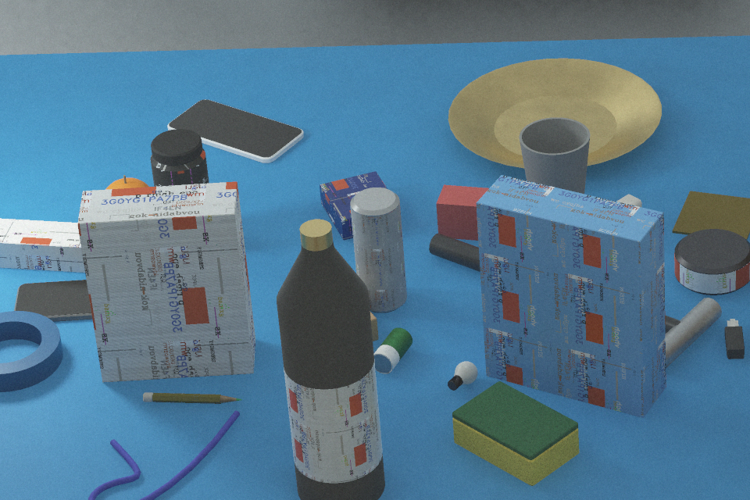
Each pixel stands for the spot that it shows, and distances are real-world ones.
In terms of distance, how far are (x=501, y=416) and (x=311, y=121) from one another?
68.8 cm

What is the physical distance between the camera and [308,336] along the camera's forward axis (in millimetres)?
2553

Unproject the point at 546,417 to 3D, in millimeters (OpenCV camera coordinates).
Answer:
(172, 168, 2713)

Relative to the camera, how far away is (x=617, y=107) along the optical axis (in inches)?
128.20

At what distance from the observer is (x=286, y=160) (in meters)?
3.223

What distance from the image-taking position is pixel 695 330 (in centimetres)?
285.0

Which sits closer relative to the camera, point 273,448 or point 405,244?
point 273,448

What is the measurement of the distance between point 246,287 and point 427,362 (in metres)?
0.208

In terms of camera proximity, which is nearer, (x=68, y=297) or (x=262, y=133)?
(x=68, y=297)

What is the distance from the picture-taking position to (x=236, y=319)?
2835 millimetres

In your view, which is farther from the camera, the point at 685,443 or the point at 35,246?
the point at 35,246

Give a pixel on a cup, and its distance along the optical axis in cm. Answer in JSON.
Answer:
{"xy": [556, 152], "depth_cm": 307.0}

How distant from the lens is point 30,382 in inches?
113.44

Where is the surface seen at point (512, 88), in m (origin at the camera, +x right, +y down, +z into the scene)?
(0.167, -0.197, 3.301)

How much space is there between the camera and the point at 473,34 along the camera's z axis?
482.4cm

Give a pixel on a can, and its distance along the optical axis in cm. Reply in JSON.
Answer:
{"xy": [712, 262], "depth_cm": 292.5}

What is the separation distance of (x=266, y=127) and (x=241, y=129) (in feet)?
0.096

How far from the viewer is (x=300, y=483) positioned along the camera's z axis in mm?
2680

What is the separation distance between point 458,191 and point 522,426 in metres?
0.431
